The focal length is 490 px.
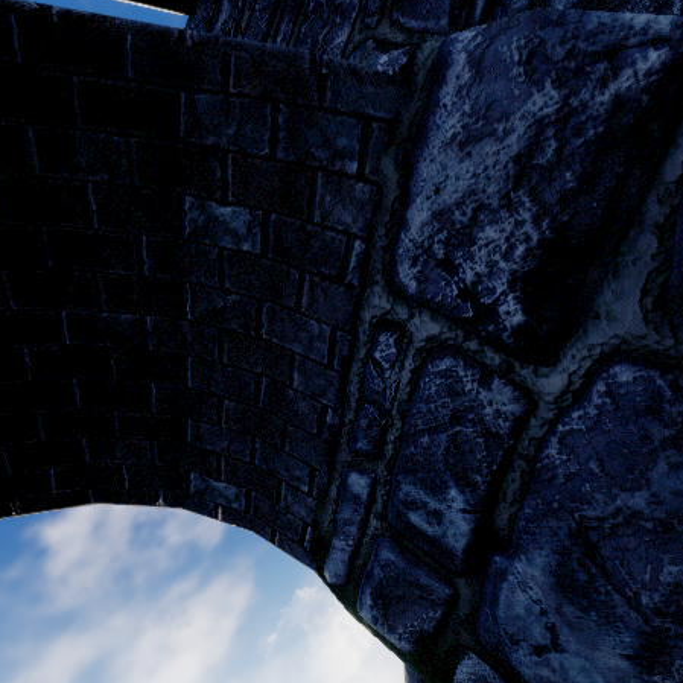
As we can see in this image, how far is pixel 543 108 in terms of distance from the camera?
1193mm

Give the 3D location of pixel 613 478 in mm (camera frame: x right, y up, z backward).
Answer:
(722, -368, -1288)

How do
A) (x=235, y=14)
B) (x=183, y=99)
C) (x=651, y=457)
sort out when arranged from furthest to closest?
1. (x=235, y=14)
2. (x=183, y=99)
3. (x=651, y=457)

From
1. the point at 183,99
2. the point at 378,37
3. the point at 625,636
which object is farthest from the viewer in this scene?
the point at 378,37

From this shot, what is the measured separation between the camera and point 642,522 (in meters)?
1.27

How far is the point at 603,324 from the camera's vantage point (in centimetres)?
122

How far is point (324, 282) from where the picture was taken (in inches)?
68.7

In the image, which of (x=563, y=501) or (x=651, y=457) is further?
(x=563, y=501)

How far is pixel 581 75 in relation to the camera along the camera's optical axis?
3.75ft

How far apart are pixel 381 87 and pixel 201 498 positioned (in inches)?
80.4

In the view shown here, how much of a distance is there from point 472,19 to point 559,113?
2.03 metres

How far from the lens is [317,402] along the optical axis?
6.39ft

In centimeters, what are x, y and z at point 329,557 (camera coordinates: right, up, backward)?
(-6, -101, -219)

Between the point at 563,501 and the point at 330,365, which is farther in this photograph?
the point at 330,365

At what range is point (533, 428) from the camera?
1399mm

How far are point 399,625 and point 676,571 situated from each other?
1162mm

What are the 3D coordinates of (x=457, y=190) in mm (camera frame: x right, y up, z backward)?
(313, 404, -1374)

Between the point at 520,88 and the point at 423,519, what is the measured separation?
137cm

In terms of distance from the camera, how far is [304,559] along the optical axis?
2323mm

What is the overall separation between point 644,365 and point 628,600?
694 millimetres

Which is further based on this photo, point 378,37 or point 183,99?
point 378,37

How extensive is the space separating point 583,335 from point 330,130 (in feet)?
3.13

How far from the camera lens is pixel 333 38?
3289 millimetres
